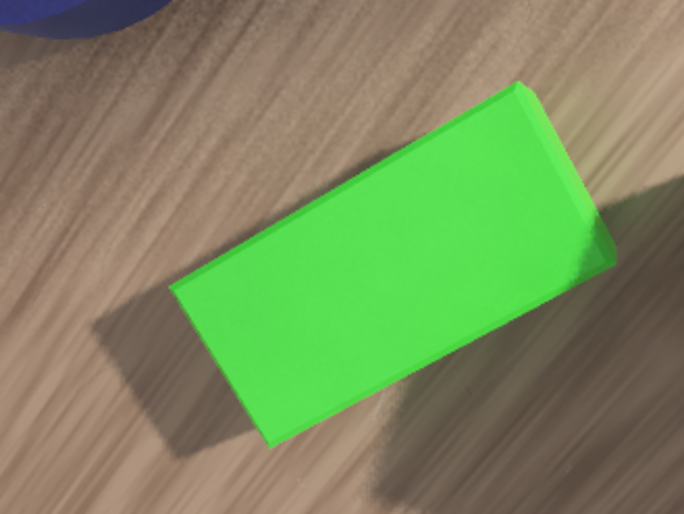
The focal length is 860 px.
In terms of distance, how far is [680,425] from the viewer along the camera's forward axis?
19.6 cm

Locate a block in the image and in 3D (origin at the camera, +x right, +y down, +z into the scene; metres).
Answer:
(398, 265), at (0.012, 0.002, 0.175)

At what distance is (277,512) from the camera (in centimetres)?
23.1

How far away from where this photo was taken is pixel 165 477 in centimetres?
24.0

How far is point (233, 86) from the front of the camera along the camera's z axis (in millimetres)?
220

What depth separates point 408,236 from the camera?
0.173m

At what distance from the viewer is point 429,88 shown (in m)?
0.205
